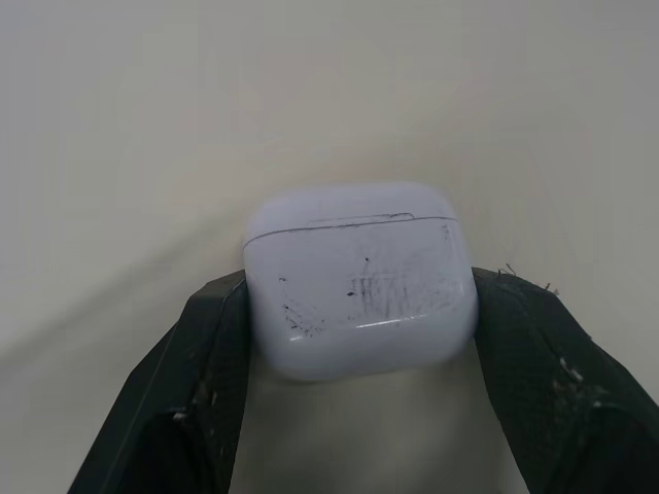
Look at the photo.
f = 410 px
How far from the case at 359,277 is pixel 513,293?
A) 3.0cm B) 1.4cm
A)
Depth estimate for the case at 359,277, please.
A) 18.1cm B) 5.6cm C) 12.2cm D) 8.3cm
D)
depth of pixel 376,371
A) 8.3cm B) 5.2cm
A)
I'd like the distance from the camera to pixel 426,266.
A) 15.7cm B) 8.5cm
B)
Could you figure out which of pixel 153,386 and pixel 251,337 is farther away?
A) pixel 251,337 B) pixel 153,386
A)
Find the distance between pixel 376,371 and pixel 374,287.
1.7cm
